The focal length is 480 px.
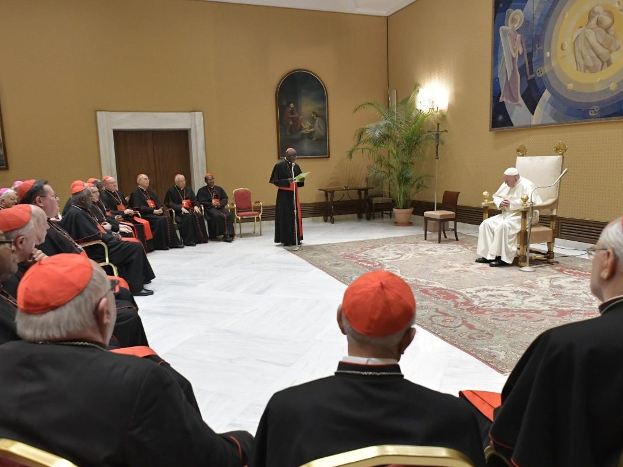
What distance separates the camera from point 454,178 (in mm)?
10218

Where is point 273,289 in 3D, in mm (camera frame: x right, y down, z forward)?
(-457, 677, 5853)

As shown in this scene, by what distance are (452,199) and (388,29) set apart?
542 centimetres

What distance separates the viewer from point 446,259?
7.21 m

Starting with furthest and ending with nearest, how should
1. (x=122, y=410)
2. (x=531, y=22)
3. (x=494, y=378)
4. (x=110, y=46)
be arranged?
1. (x=110, y=46)
2. (x=531, y=22)
3. (x=494, y=378)
4. (x=122, y=410)

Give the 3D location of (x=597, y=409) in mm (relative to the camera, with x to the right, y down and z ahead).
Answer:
(801, 493, 1349)

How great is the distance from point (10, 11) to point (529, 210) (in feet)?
32.1

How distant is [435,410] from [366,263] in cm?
591

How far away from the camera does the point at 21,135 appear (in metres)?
9.38

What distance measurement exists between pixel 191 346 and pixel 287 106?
26.8 ft

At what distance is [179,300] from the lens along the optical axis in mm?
5483

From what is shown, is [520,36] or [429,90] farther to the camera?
[429,90]

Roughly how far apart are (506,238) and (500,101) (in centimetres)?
330

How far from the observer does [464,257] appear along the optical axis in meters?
7.35

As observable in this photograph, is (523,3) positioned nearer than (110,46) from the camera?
Yes

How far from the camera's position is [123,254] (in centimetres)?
570

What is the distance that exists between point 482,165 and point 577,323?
27.9 feet

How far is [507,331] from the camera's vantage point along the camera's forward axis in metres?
4.23

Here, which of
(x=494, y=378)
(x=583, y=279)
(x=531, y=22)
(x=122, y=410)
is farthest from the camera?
(x=531, y=22)

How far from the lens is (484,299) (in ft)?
17.0

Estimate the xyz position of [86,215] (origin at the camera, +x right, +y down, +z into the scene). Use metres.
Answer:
(-2.44, -0.20, 5.21)

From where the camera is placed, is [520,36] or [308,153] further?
[308,153]

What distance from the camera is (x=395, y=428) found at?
1132 mm
